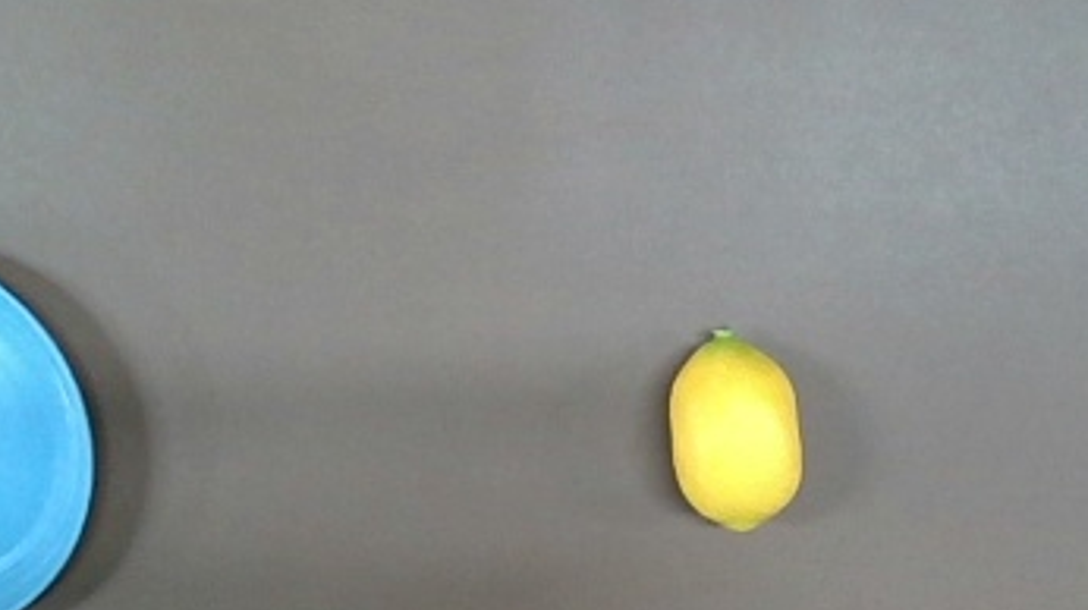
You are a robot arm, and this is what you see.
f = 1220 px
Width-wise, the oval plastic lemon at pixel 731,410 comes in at 6 cm.
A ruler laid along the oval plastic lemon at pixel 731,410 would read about 9 cm.
